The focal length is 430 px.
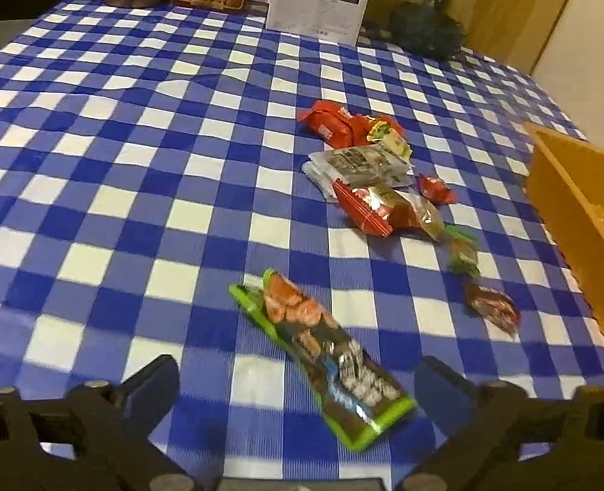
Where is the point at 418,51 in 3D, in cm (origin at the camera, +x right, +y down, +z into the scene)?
(18.3, -30.5, 61.4)

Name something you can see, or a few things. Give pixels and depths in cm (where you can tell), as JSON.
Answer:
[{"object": "small dark red candy", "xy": [491, 307], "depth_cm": 27.0}, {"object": "glass jar", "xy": [433, 13]}, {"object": "green-edged snack packet", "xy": [324, 353], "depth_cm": 21.4}]

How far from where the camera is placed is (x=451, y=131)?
465mm

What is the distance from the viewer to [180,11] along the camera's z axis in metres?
0.55

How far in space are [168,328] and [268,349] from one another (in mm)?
55

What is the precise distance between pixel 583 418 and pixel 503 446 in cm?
2.1

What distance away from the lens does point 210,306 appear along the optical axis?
239mm

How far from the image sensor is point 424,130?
44.6 centimetres

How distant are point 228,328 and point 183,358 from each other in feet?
0.10

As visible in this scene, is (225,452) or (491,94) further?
(491,94)

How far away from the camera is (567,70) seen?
2.127 feet

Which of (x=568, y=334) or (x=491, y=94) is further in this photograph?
(x=491, y=94)

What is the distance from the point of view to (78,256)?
237 mm

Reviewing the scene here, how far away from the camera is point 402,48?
0.62 meters

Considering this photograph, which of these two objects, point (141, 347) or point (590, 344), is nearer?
point (141, 347)

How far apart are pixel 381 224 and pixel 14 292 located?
9.10 inches

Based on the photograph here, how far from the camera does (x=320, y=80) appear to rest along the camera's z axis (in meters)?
0.48

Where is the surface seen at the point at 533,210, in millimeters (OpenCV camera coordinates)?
(234, -36, 392)
